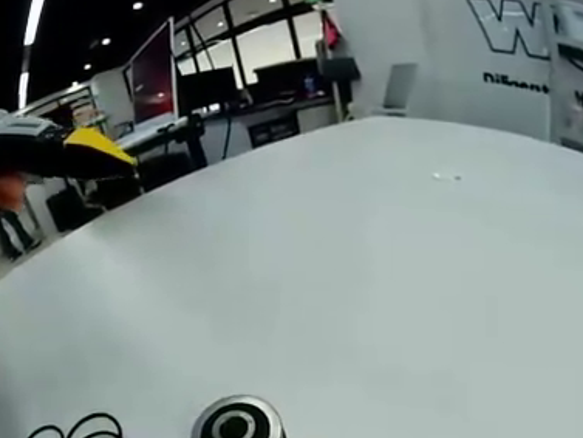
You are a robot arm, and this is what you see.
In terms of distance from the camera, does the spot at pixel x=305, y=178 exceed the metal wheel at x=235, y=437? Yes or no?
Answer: Yes.
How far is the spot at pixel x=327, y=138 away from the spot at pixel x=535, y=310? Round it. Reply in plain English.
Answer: It comes to 26 inches.
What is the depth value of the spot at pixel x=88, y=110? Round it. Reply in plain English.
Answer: Roughly 166 inches from the viewpoint.
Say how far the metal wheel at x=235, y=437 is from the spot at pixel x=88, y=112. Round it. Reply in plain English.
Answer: My estimate is 211 inches.
